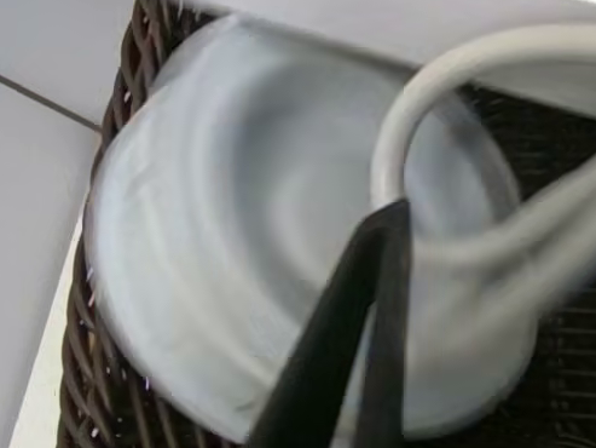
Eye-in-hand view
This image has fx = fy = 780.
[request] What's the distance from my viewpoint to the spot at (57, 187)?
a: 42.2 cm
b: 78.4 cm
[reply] a
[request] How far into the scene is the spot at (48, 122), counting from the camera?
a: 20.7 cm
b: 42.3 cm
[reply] b
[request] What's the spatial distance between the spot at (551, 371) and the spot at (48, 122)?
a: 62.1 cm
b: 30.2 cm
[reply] b
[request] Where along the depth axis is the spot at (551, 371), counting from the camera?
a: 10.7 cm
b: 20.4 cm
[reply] b
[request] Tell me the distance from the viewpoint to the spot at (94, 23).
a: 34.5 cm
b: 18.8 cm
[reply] a
